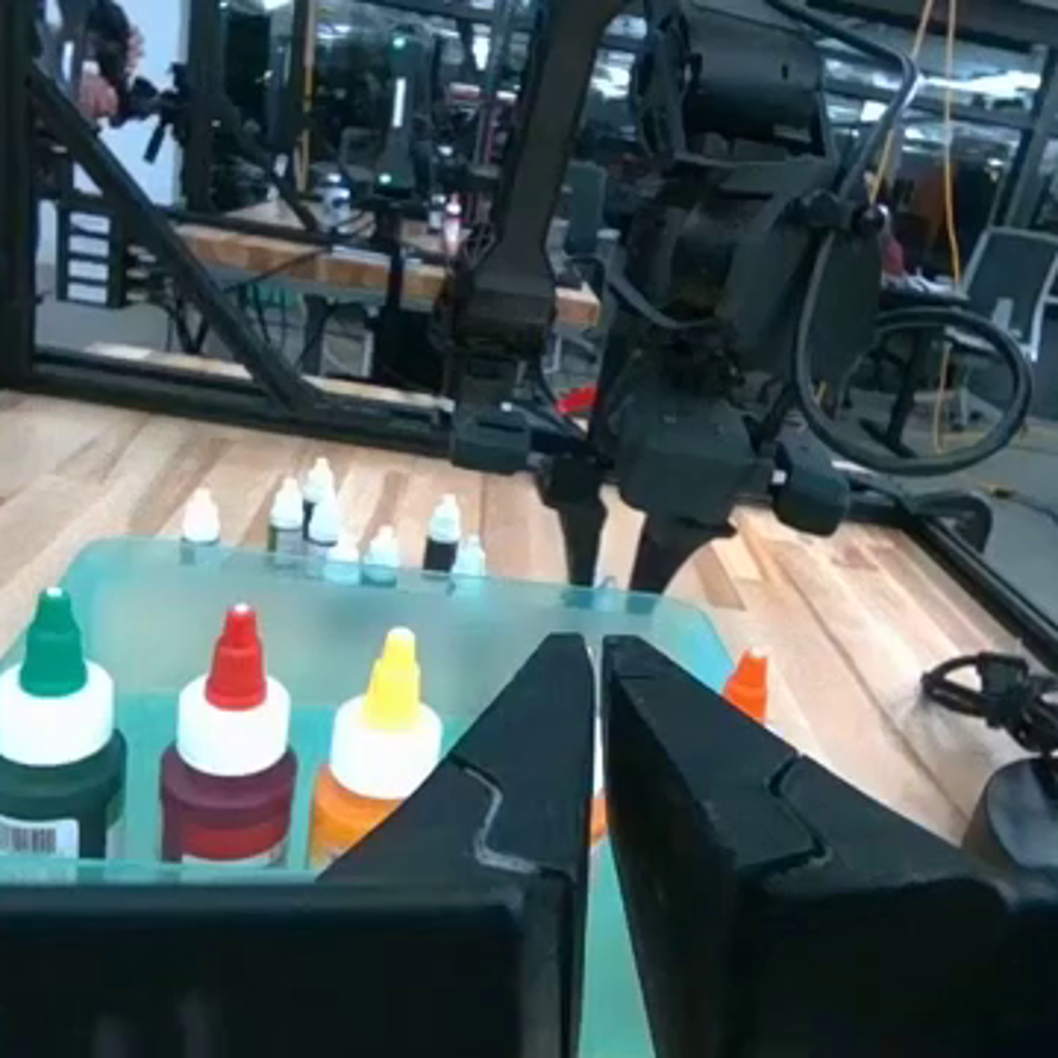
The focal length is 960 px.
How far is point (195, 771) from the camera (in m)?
0.235
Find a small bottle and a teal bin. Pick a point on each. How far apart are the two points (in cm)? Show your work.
Small bottle: pixel (386, 736), depth ≈ 23.4 cm
Teal bin: pixel (157, 589), depth ≈ 37.8 cm
Gap in the image plane ≈ 11.5 cm
Depth gap = 37.8 - 23.4 = 14.4 cm
Distance = √(gap in the image plane² + depth gap²) = √(11.5² + 14.4²) = 18.4 cm
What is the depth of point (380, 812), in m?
0.231
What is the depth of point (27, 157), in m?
0.702
